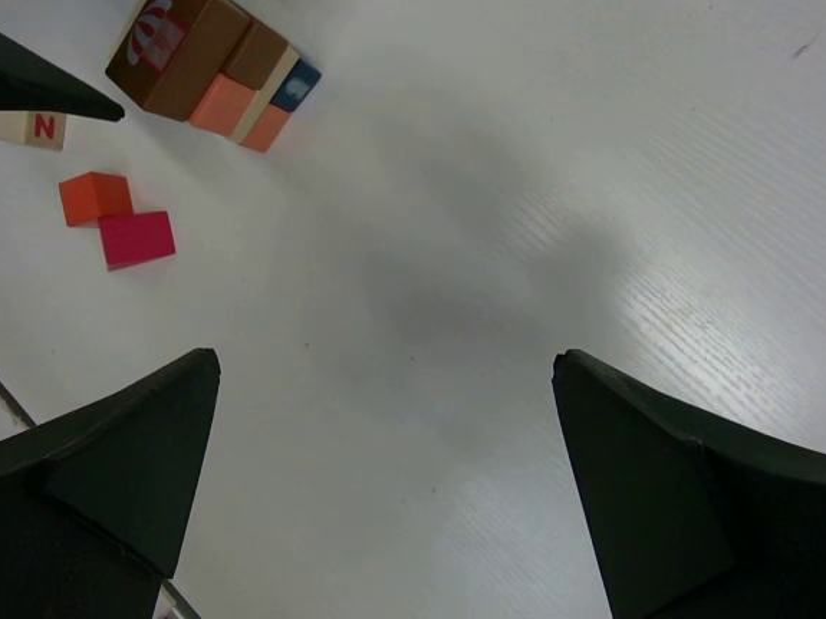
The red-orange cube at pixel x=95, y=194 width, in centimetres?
Around 2.8 centimetres, I'd say.
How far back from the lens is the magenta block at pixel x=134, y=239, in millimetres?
359 millimetres, roughly.
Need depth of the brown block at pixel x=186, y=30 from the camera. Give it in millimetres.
It's roughly 240 millimetres from the lens.
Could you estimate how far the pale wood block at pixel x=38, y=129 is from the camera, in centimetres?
The pale wood block at pixel x=38, y=129 sits about 37.5 centimetres away.
